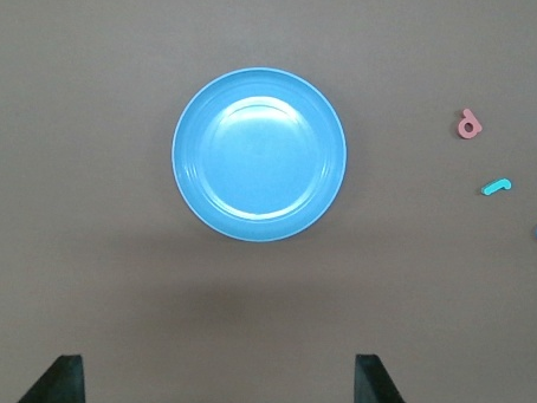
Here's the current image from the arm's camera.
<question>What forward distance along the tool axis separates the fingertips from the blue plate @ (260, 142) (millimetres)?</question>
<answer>383</answer>
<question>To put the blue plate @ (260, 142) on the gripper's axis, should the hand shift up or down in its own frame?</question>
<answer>up</answer>
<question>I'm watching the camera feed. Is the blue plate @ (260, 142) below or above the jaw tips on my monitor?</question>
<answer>above</answer>
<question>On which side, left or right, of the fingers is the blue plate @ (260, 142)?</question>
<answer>right</answer>
